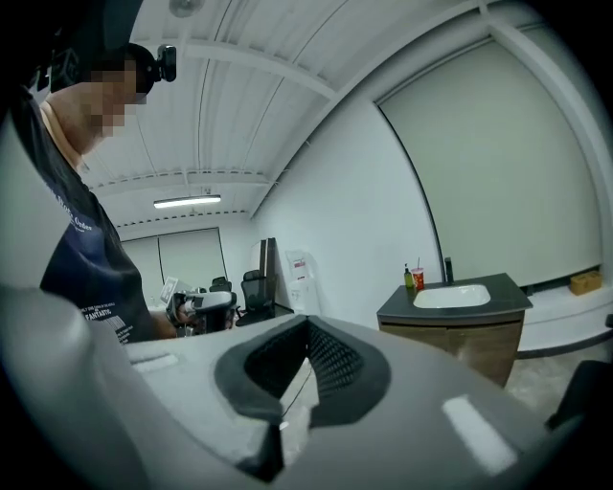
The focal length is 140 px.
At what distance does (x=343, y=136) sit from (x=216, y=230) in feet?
12.758

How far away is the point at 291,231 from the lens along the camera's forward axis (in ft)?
8.165

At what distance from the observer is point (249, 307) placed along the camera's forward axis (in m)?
2.152

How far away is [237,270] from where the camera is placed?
3759 mm

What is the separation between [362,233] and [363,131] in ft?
3.423

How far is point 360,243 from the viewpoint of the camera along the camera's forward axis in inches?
56.16

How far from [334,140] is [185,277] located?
4391mm

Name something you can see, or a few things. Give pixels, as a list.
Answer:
- cabinet (476, 344)

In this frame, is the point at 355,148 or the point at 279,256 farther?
the point at 279,256

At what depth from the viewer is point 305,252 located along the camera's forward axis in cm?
221.6

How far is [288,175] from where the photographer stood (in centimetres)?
232.8

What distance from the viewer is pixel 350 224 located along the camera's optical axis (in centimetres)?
150.4

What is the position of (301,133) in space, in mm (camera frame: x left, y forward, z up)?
(78, 1624, 1450)

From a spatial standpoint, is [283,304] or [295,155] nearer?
[295,155]

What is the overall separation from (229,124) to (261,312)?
102.73 inches

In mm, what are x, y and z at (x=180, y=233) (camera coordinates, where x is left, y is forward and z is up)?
(3424, 3155, 261)

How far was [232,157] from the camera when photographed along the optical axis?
187.4 centimetres

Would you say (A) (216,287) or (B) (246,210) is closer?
(A) (216,287)
